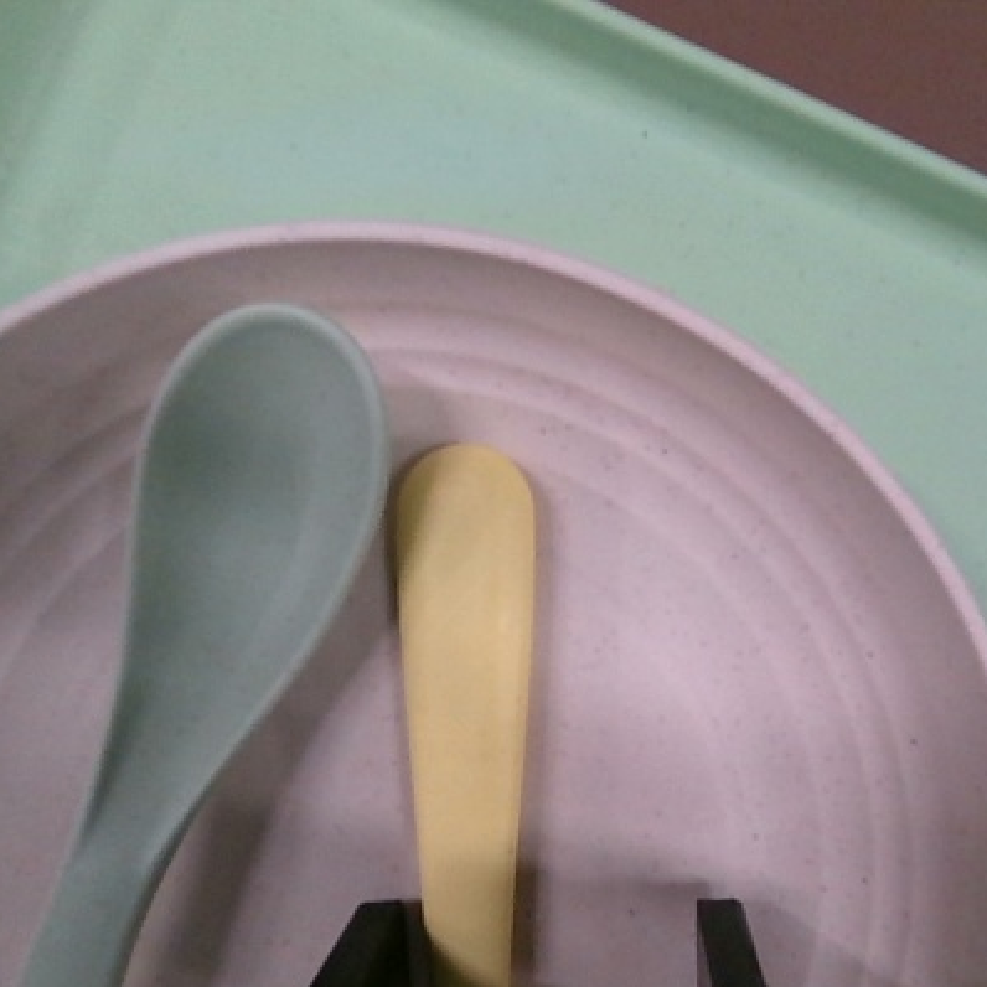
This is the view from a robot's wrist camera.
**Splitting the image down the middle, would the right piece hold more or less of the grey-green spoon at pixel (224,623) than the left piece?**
less

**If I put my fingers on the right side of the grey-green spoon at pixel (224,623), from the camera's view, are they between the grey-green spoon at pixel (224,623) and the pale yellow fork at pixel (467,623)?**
yes

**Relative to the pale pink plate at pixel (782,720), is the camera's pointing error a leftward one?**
yes

